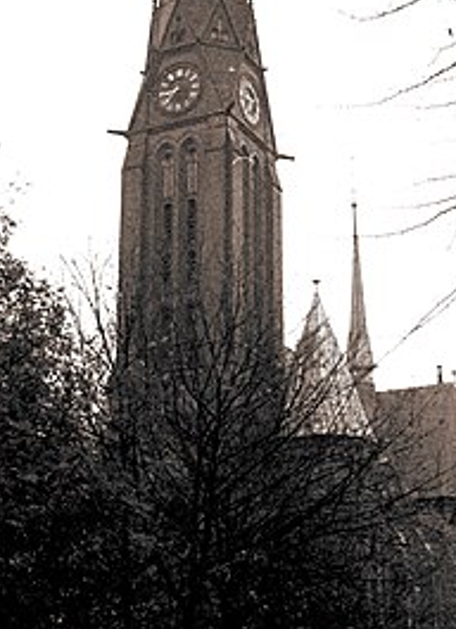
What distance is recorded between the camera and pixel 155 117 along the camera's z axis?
68538mm

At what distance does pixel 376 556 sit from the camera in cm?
2975

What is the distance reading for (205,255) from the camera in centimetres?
6069

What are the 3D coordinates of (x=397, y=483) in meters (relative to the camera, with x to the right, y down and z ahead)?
(4.30, 4.27, 31.65)

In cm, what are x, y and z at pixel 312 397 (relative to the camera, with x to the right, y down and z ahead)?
(175, 172, 2598)

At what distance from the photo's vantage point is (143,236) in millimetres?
64999

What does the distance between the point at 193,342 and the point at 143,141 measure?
44448 millimetres

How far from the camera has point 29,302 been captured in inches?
880

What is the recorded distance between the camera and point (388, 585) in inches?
1496

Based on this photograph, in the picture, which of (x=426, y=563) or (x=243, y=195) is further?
(x=243, y=195)

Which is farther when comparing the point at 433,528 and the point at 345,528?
the point at 433,528

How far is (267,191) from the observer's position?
222 feet

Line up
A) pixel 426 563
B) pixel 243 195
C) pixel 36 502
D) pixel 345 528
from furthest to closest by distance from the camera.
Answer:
pixel 243 195, pixel 426 563, pixel 345 528, pixel 36 502

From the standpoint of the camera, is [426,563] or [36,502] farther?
[426,563]

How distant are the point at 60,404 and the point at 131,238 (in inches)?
1751

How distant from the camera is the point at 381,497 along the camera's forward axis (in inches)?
1131

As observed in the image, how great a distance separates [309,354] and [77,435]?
7.35 meters

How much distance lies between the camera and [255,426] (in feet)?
80.6

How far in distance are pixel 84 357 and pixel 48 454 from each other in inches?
201

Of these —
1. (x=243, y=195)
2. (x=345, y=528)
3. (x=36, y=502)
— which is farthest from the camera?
(x=243, y=195)

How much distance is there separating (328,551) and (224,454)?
4386mm

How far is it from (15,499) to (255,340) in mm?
7222

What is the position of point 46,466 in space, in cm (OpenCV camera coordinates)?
(-291, 244, 2038)
